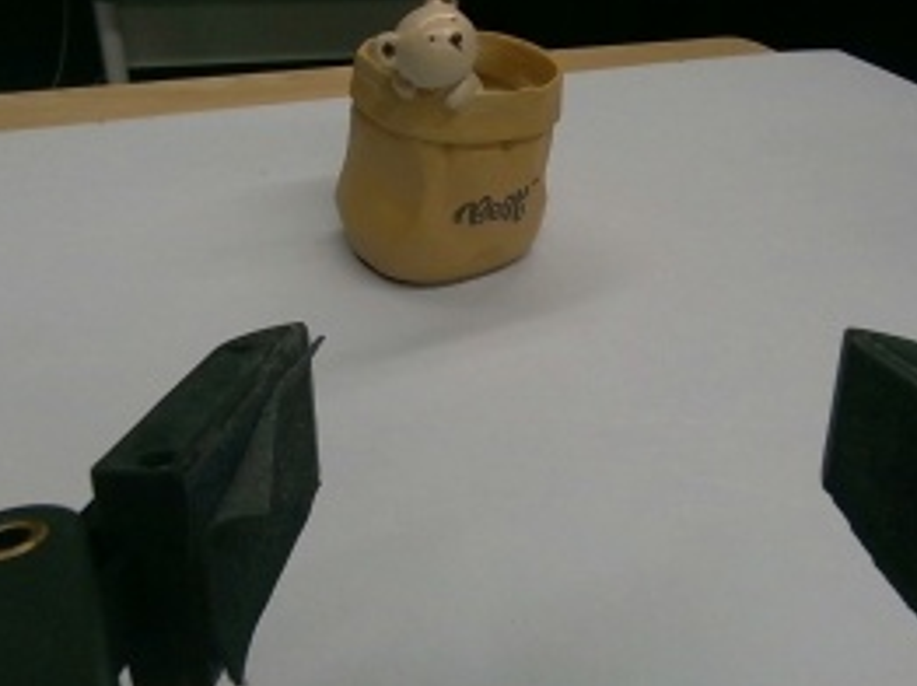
In reality, the tan sack-shaped pot is 73 millimeters wide.
The estimated depth of the tan sack-shaped pot from the camera is 269 millimeters.
